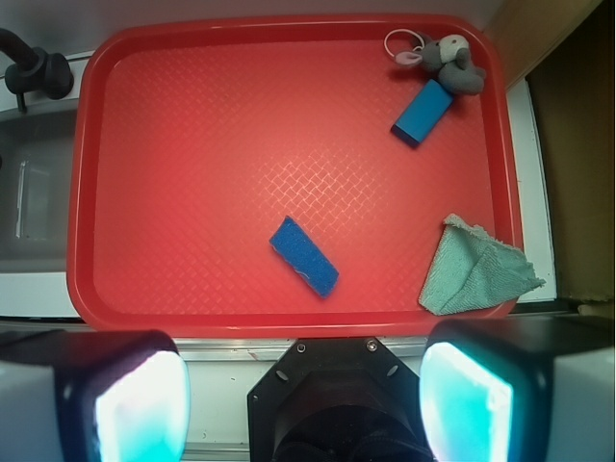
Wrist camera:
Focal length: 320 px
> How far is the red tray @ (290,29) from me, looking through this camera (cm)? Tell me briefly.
Depth: 31.8 centimetres.
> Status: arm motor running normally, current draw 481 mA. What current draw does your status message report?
481 mA
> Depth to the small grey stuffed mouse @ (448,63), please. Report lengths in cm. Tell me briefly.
Estimated at 30.1 centimetres.
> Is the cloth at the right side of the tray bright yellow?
No, the cloth is a pale grey-green.
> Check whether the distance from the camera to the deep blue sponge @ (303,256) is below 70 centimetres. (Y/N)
Y
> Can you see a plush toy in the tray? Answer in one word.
Yes
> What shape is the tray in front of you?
The tray is a rectangle with rounded corners.
